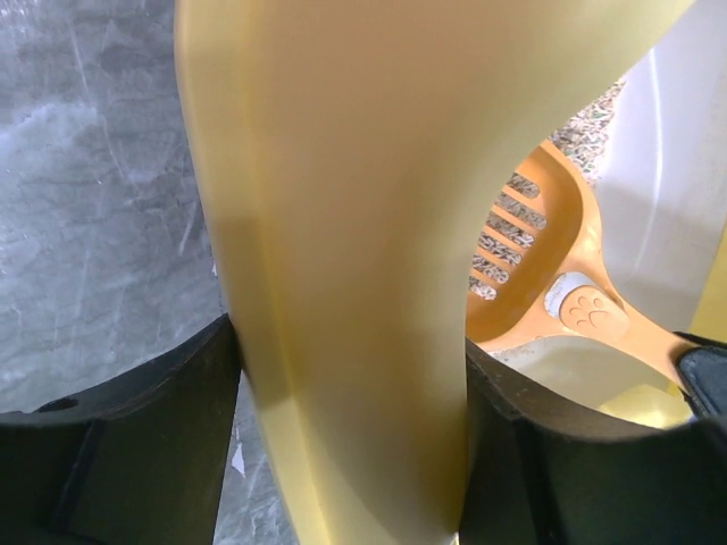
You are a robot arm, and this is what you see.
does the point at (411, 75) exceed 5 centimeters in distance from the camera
Yes

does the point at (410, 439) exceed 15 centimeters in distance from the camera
No

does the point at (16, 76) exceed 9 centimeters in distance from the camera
Yes

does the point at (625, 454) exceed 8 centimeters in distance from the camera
No

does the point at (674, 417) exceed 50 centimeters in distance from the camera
No

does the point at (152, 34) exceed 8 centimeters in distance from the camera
Yes

